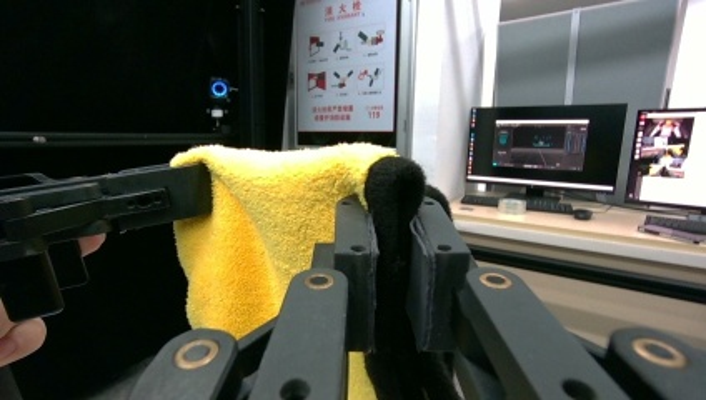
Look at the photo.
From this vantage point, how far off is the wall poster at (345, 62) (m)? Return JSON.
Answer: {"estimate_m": 1.56}
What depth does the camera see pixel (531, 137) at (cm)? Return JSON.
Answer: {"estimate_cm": 161}
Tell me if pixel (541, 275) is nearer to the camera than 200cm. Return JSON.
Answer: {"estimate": true}
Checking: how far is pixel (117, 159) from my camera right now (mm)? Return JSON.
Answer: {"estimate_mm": 1238}
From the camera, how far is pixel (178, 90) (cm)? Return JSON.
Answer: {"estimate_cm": 138}
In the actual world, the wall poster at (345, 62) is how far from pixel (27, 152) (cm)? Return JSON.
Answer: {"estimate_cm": 114}
